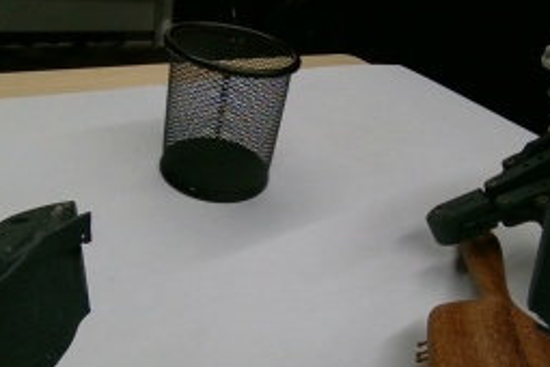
Q1. How far does the cup extend at its longest?
A1. I'd put the cup at 0.128 m.

Q2. From this photo, how wide is the cup?
A2. Probably around 0.076 m.

Q3. If I'm looking through this camera, how far away is the cup?
A3. About 0.309 m from the camera.

